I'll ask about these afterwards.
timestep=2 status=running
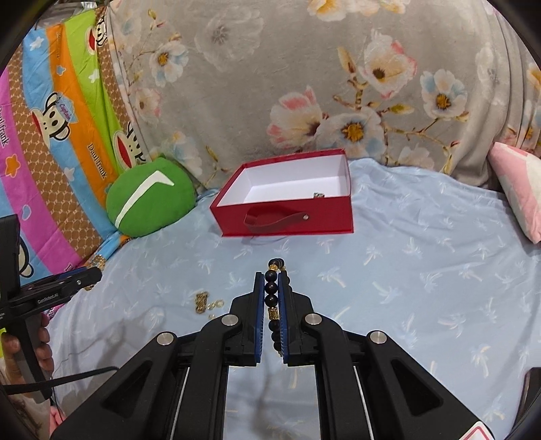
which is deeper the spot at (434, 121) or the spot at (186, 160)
the spot at (186, 160)
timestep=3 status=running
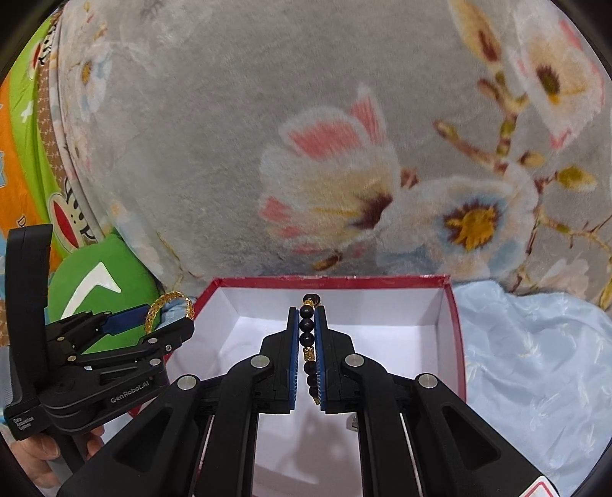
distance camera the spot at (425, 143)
18.5 centimetres
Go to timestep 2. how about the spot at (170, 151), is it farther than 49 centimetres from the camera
yes
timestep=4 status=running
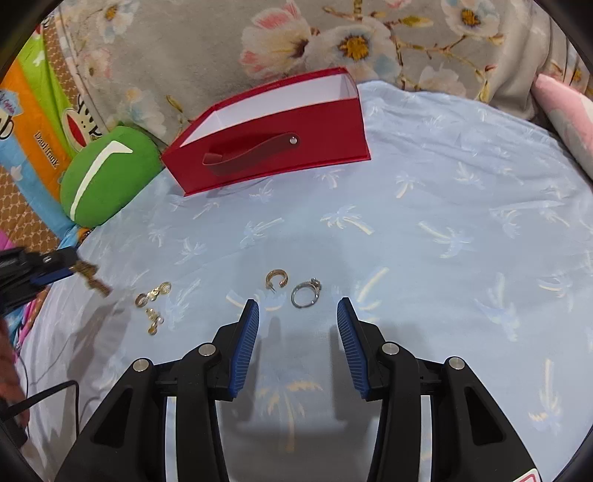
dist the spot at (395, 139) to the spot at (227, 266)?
31.0 centimetres
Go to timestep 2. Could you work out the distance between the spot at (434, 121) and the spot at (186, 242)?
80.3 centimetres
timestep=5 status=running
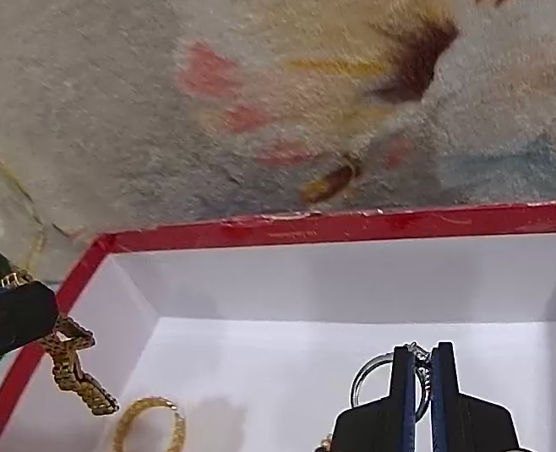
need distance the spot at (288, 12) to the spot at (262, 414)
22.6 centimetres
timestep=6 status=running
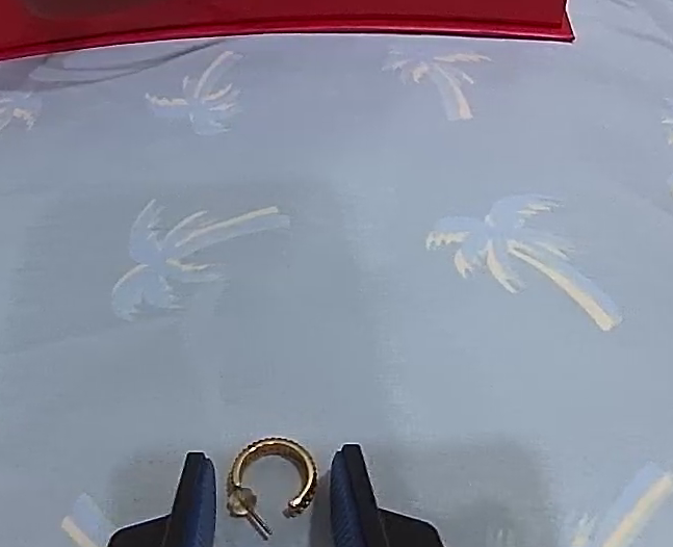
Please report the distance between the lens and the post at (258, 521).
12.0 centimetres
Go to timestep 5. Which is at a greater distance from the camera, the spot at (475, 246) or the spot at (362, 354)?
the spot at (362, 354)
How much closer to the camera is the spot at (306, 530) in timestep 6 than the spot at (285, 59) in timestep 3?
4.0 centimetres
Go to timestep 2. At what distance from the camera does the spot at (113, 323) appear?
31.7 centimetres
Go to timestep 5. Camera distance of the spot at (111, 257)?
37.5 centimetres
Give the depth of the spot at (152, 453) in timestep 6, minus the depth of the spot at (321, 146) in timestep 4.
-15.7 centimetres
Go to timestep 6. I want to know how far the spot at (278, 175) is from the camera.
19.4 centimetres
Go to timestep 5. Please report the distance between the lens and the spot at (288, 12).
24.2 centimetres
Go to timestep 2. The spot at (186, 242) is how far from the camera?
54.9 centimetres
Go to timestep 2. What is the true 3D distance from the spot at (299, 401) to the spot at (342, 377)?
20.5 centimetres
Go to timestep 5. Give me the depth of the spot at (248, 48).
26.7 centimetres
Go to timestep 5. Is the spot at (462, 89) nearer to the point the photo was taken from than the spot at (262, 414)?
yes
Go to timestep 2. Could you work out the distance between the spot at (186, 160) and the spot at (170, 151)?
8.3 centimetres
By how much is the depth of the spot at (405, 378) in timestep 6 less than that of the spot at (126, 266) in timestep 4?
12.4 centimetres
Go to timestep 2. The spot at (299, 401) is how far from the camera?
17.7 centimetres
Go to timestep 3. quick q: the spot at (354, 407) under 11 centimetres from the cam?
yes
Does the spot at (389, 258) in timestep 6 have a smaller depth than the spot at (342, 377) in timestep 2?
no
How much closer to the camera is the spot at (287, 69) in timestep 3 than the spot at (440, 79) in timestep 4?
18.6 centimetres
